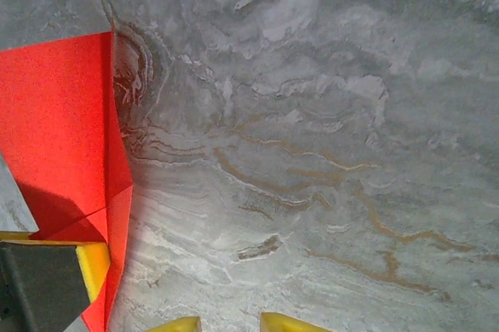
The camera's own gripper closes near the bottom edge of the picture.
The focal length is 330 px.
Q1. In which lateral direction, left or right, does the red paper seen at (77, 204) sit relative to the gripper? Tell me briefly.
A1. My answer: left.

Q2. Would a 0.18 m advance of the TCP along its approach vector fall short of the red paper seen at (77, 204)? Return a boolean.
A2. false

